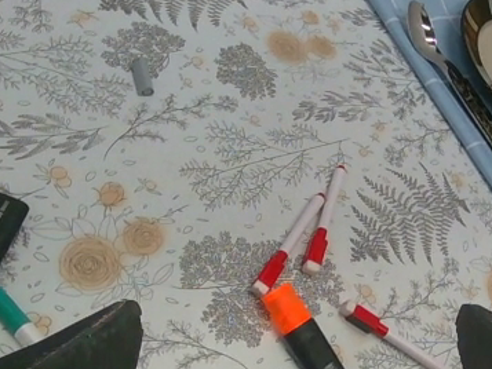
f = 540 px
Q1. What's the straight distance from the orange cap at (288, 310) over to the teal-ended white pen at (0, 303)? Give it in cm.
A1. about 18.5 cm

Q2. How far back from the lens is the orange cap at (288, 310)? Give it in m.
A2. about 0.392 m

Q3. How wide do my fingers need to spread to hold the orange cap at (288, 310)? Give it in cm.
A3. about 2.5 cm

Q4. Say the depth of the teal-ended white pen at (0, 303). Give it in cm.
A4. about 32.4 cm

